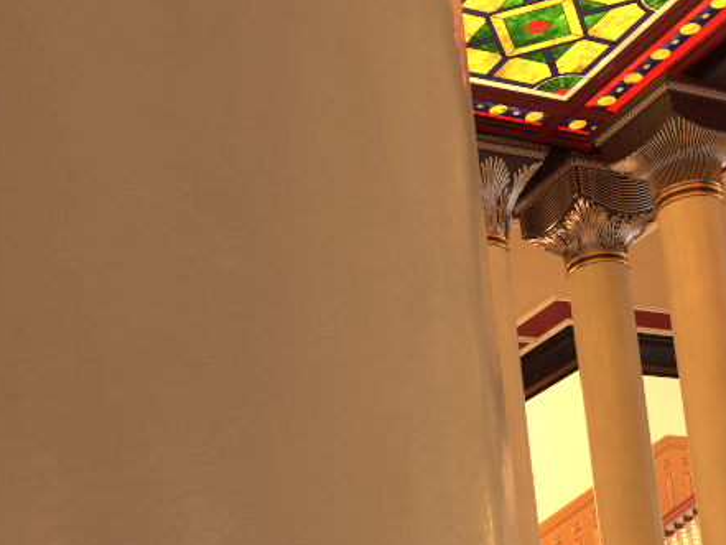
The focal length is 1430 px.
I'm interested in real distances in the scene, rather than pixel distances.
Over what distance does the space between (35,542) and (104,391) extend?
0.17 feet

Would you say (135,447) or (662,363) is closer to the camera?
(135,447)

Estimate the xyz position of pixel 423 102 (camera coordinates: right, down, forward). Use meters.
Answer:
(0.02, -0.06, 0.58)

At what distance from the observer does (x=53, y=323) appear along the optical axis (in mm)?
460

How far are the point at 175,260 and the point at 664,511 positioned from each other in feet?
61.8

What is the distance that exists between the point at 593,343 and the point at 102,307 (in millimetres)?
7846

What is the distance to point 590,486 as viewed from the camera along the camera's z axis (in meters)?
18.2

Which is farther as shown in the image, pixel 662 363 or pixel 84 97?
pixel 662 363

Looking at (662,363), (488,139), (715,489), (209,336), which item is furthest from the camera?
(662,363)

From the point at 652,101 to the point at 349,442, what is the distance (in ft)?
24.6

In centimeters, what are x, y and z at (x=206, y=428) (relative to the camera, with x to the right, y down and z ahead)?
(-5, 5, 46)

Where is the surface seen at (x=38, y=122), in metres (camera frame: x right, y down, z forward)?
(-0.11, -0.05, 0.49)

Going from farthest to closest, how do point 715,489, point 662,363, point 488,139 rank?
point 662,363 → point 488,139 → point 715,489

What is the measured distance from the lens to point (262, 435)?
462 millimetres

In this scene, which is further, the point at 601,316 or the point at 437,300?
the point at 601,316

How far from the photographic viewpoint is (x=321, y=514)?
1.52 ft

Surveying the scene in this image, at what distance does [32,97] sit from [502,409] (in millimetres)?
228

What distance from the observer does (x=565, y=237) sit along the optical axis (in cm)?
849

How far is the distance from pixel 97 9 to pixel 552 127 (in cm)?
817

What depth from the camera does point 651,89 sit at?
7742 millimetres

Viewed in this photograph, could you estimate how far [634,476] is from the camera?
25.6 ft

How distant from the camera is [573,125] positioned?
8664mm

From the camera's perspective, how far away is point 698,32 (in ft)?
25.9
